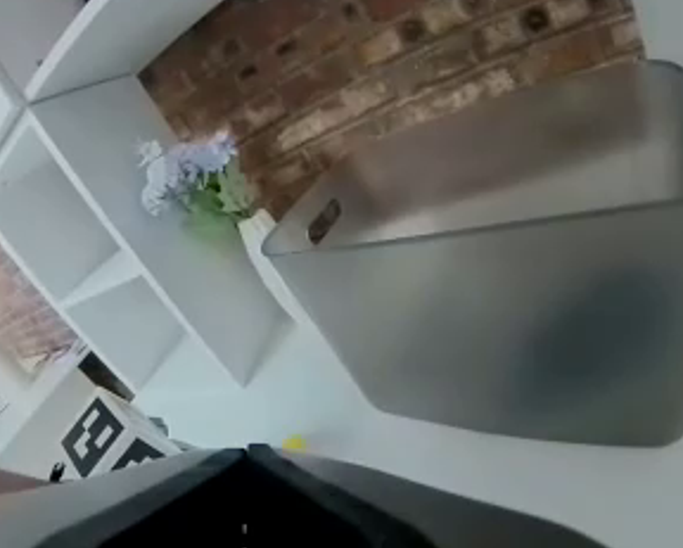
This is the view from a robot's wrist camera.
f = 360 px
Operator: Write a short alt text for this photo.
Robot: A tilted view of a translucent grey bin beside flowers in a white vase, with white shelving and a brick wall behind.
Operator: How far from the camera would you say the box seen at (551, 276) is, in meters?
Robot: Roughly 0.192 meters
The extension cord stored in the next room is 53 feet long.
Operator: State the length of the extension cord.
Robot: 53 feet
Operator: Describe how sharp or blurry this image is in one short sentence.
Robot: The image is rather soft and slightly blurry, with little fine detail.
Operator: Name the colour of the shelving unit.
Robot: White
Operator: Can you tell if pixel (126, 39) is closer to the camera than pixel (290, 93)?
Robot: Yes
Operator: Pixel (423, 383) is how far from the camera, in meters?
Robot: Roughly 0.318 meters
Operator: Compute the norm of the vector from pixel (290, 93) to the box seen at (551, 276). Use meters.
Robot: Roughly 0.505 meters
